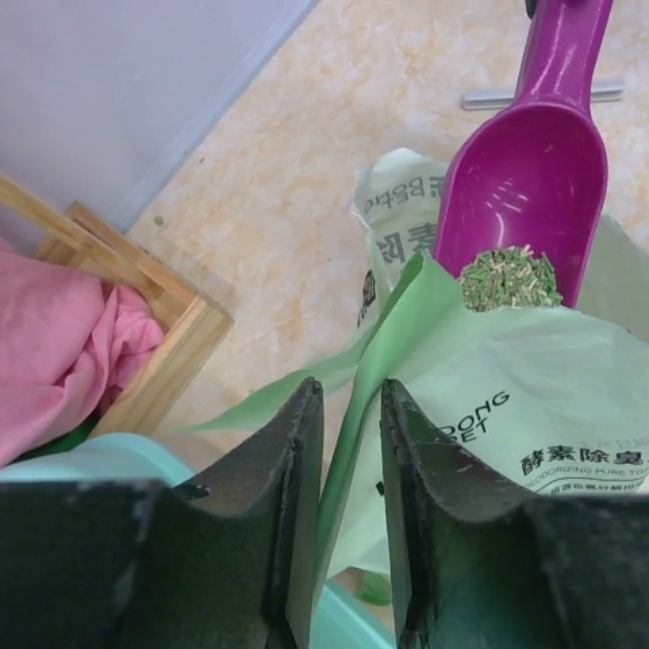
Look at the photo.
fingertip plane to the scoop = 9.4 cm
fingers to the pale green printed bag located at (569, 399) forward along the gripper's axis = 2.2 cm
the scoop horizontal side vs hand = right
the pale green printed bag left-right relation to gripper = right
